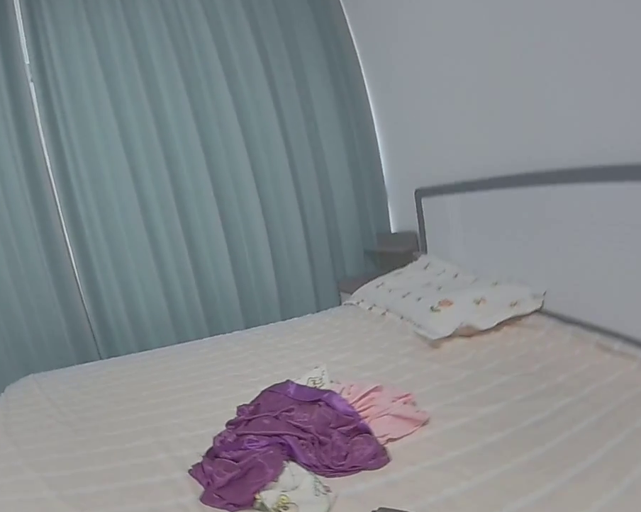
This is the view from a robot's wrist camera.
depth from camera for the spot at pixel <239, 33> 71.5 inches
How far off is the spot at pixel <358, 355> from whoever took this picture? 43.9 inches
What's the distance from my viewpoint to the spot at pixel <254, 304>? 75.2 inches
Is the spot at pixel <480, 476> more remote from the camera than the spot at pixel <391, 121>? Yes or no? no
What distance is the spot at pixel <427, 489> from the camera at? 20.7 inches
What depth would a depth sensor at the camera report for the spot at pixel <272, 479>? 19.7 inches
